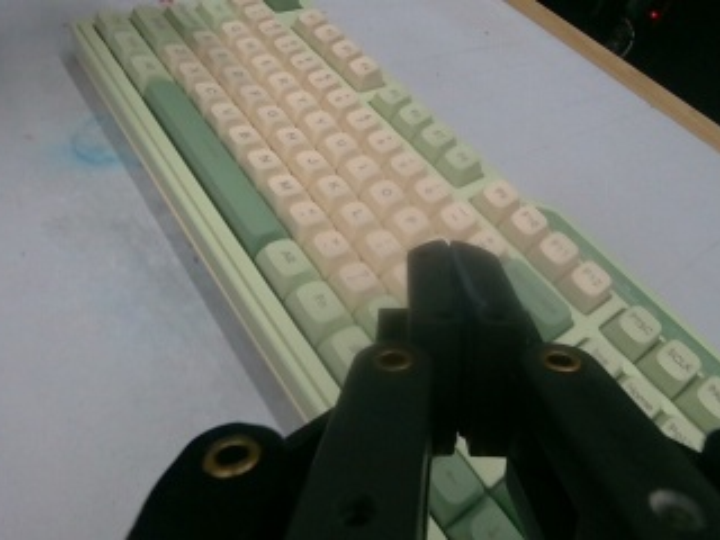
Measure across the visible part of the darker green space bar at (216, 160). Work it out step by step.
Physical size ≈ 1.7 cm
Endpoints: (196, 175), (227, 153)
Size in pixels = √((227 - 196)² + (175 - 153)²) = 38 px
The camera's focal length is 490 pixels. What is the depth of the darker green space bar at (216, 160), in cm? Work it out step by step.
Depth = focal length × physical size / size in pixels = 490 × 1.7 / 38 = 21.9 cm
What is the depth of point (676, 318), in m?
0.212
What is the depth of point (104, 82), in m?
0.246
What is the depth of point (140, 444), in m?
0.162
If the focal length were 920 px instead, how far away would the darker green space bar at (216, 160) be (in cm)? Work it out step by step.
Depth = focal length × physical size / size in pixels = 920 × 1.7 / 38 = 41.2 cm
